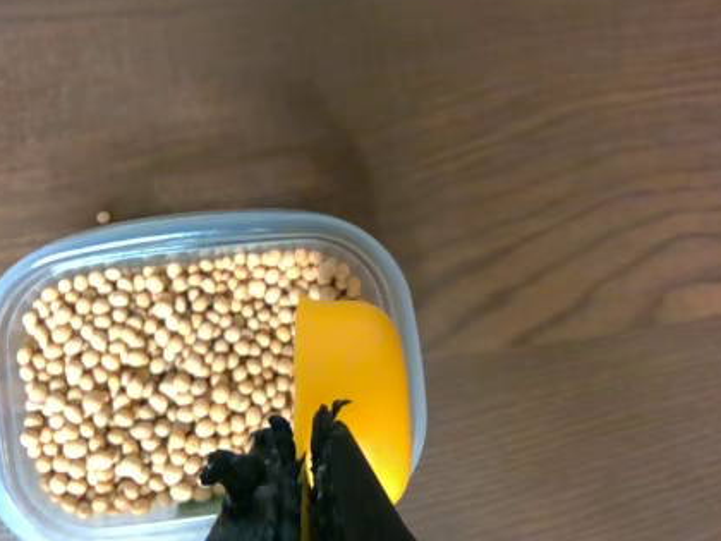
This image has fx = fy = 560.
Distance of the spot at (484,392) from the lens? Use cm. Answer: 29.4 cm
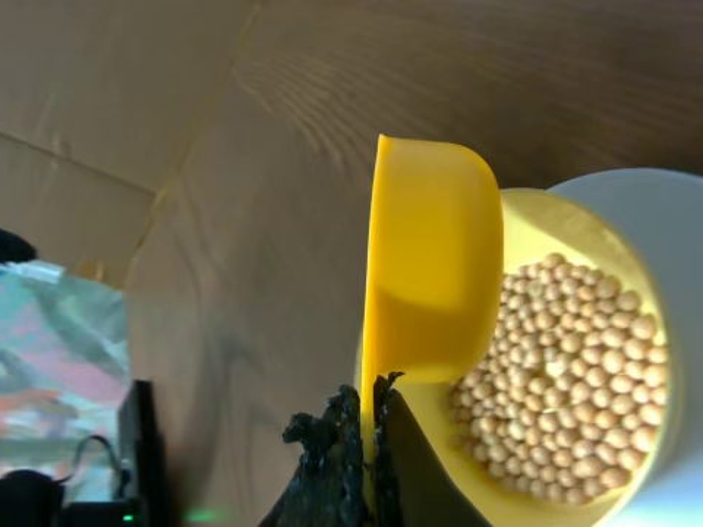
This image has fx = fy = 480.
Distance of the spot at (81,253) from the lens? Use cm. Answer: 87.9 cm
